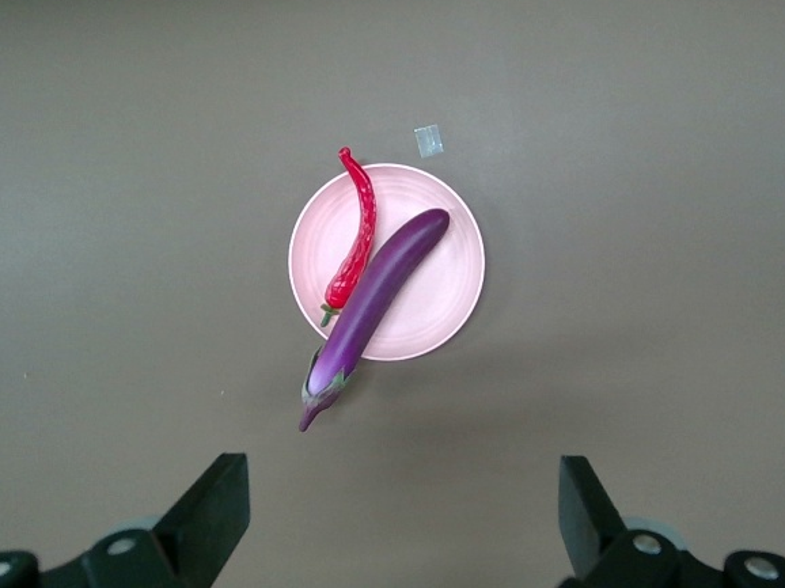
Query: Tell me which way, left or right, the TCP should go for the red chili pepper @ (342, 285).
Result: left
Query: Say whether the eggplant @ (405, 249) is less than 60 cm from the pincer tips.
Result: Yes.
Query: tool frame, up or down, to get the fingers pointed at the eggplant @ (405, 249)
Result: up
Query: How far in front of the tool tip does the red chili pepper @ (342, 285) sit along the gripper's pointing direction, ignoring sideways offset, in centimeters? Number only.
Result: 36.7
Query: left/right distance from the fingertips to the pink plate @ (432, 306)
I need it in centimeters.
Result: 0.3 to the right
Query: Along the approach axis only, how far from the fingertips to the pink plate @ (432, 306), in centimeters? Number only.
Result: 37.3
